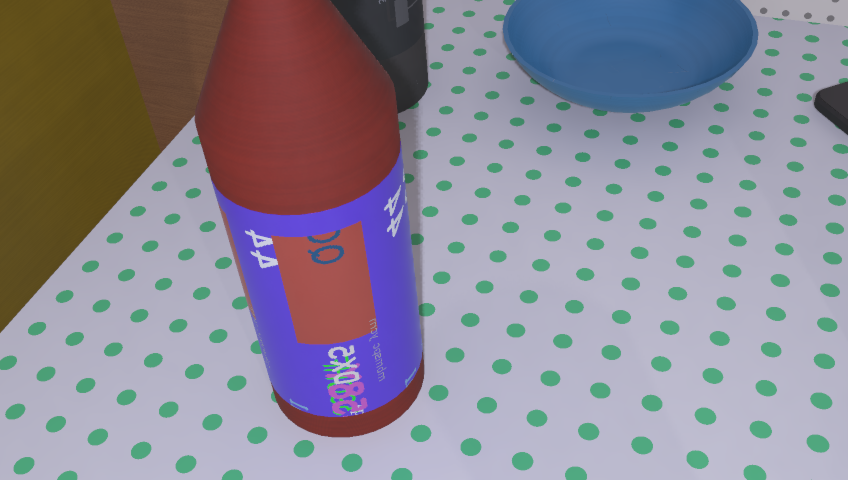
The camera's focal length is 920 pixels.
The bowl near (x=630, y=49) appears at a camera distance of 0.59 m.
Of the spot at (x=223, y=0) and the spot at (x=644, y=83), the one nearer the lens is the spot at (x=644, y=83).
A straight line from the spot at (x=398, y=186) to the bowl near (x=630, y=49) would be 0.31 m long.
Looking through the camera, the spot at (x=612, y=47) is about 0.59 m away.
